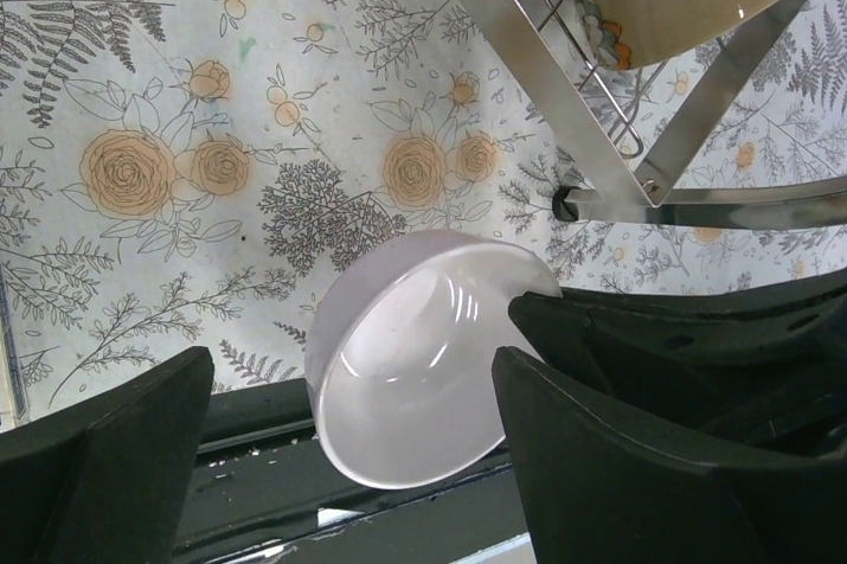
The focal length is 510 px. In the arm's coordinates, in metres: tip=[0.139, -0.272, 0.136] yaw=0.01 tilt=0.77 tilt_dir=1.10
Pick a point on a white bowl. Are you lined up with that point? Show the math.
White bowl: at (410, 327)
Spot straight below the gripper: (329, 329)
Gap right in the picture ≈ 0.054 m
Gap up in the picture ≈ -0.017 m
Picture right, in the arm's axes = (cos(yaw), sin(yaw)) = (cos(0.01), sin(0.01)) = (1.000, 0.010)
Picture up, in the arm's axes = (-sin(yaw), cos(yaw)) = (-0.010, 1.000)
Move = gap right · picture right + gap up · picture up = 0.054 · (1.000, 0.010) + (-0.017) · (-0.010, 1.000) = (0.054, -0.016) m
Target = tip + move = (0.139, -0.272) + (0.054, -0.016) = (0.193, -0.288) m
Length of the move = √(0.054² + (-0.016)²) = 0.056 m
Lined up (within 0.02 m)? 0.056 ≥ 0.02, so no
